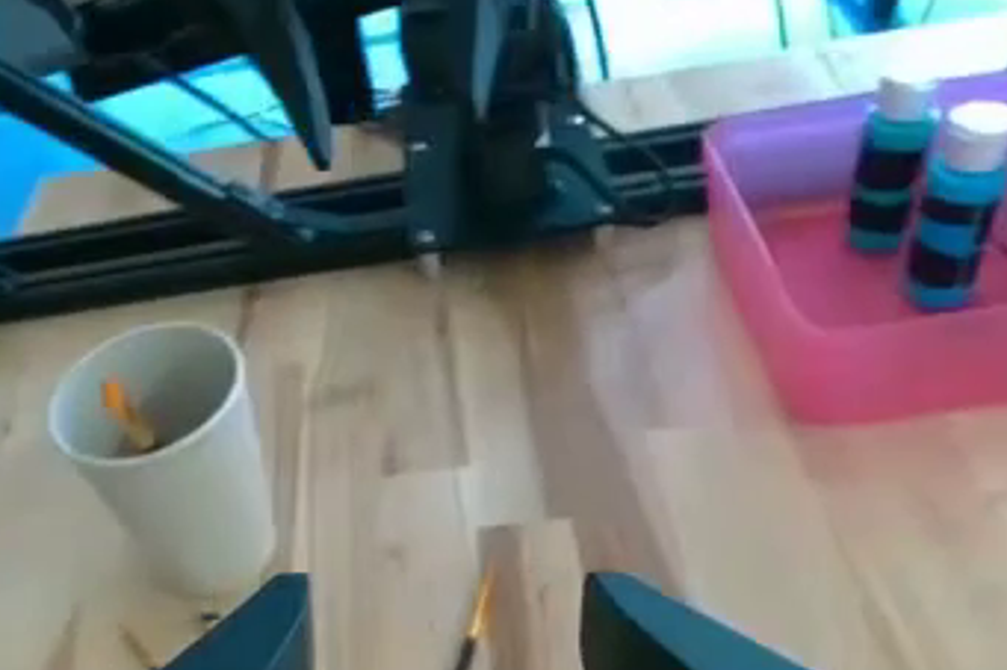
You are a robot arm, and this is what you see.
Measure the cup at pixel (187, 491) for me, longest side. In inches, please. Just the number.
4.7
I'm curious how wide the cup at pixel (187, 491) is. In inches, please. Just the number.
2.7
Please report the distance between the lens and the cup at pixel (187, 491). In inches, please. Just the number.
15.1
